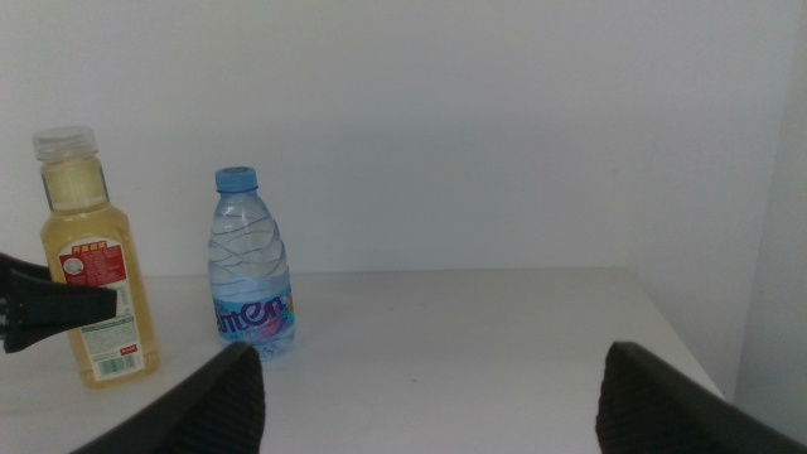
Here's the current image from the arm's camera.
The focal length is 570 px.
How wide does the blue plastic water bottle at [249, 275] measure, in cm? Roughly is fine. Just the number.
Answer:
6
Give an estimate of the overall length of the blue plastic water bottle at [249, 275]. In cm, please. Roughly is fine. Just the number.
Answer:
16
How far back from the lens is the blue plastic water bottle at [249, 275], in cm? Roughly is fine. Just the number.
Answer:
47
